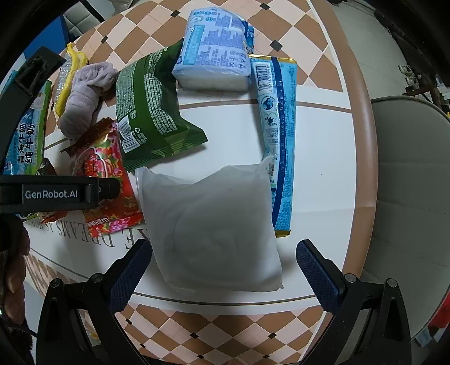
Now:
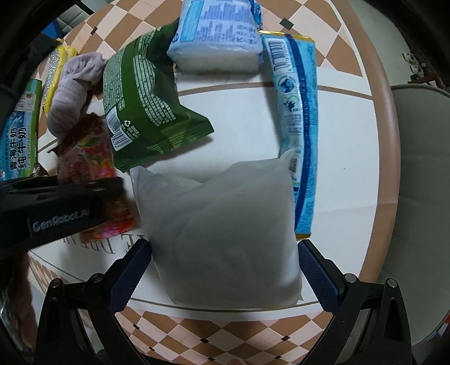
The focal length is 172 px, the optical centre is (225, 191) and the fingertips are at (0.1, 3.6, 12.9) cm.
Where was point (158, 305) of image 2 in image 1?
[151, 297]
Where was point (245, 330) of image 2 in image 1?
[232, 325]
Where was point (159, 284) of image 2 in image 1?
[154, 275]
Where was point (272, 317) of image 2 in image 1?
[258, 312]
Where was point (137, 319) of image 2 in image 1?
[130, 314]
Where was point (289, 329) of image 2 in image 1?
[275, 325]
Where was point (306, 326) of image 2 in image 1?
[292, 323]
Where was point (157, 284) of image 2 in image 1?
[152, 275]
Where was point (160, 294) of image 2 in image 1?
[153, 286]
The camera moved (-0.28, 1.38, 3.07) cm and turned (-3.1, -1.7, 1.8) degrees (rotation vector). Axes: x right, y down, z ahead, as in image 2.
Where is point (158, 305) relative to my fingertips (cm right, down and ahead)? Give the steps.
In image 1: (151, 297)
Lens distortion: too large to triangulate
Depth by eye ≈ 13.1 cm
Right of the camera ≈ -6.4 cm
Down from the camera ≈ 11.1 cm
From the fingertips = (right, down, depth) - fingertips = (-6.4, 11.1, 13.1) - (0.1, 3.6, 12.9) = (-6.5, 7.5, 0.2) cm
Between the fingers? no
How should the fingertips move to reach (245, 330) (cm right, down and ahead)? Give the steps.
In image 1: (232, 325)
Lens distortion: too large to triangulate
Depth by eye ≈ 13.2 cm
Right of the camera ≈ 2.0 cm
Down from the camera ≈ 14.2 cm
From the fingertips = (right, down, depth) - fingertips = (2.0, 14.2, 13.2) - (0.1, 3.6, 12.9) = (1.9, 10.6, 0.3) cm
Between the fingers? no
